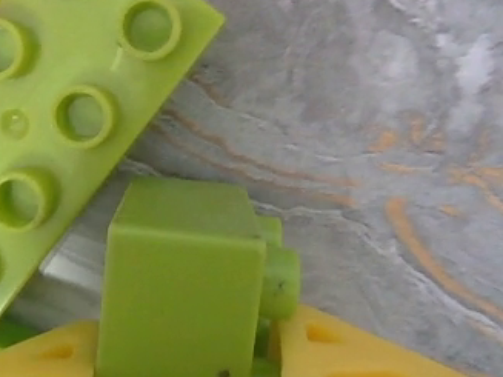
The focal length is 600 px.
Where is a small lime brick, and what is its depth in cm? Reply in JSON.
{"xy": [176, 340], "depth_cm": 7.5}
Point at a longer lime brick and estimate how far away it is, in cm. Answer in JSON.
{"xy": [26, 110], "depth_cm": 9.0}
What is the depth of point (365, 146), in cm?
10.4
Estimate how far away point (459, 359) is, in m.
0.105
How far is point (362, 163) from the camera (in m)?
0.105
